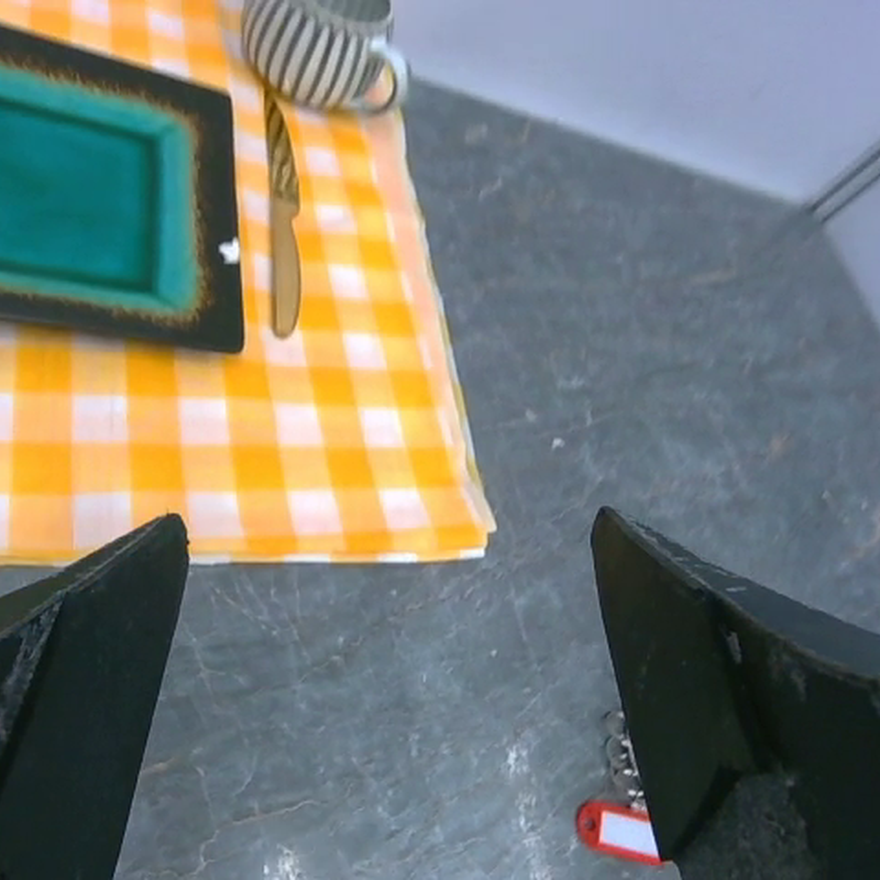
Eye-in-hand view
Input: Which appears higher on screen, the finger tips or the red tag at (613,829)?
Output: the finger tips
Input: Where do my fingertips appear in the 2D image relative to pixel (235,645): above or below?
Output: above
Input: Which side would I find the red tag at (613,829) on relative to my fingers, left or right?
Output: right
